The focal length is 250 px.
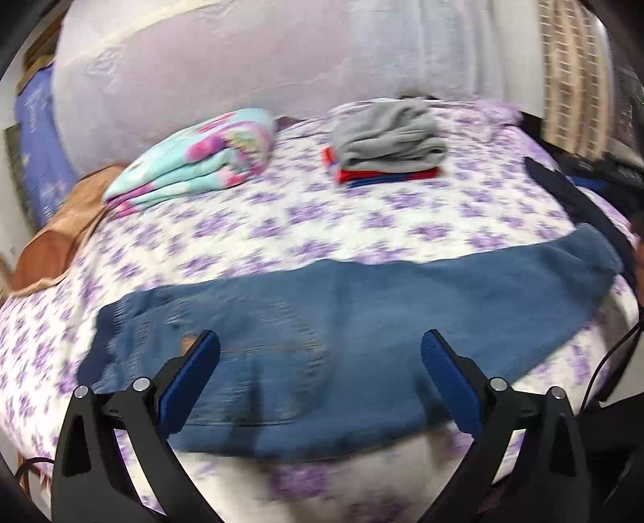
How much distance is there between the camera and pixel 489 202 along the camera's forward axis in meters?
0.363

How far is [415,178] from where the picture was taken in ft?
1.458

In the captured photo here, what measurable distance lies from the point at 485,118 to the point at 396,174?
0.620 metres

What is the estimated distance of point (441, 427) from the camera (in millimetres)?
131

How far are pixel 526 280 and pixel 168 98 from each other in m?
1.055

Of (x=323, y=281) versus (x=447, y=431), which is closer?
(x=447, y=431)

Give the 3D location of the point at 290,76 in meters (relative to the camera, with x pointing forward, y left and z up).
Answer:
(0.672, 0.103, 0.654)

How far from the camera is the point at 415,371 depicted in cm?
14.6

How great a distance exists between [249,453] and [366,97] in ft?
3.133

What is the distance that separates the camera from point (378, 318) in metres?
0.183

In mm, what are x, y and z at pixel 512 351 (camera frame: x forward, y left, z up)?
(147, -156, -71)

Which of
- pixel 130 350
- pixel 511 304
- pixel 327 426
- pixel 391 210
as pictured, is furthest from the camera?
pixel 391 210

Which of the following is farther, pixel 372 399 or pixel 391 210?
pixel 391 210

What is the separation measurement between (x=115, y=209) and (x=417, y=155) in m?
0.727

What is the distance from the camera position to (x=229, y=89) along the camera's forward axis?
0.662 meters

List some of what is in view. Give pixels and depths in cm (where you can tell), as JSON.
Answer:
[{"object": "brown pillow", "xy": [52, 250]}, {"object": "folded pastel blanket", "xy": [193, 161], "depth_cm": 45.7}, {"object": "jeans", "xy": [342, 322], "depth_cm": 18.5}, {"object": "bed", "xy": [282, 225], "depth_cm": 34.5}]

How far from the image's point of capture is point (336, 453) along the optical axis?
117 millimetres

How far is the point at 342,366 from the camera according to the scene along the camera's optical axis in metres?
0.155
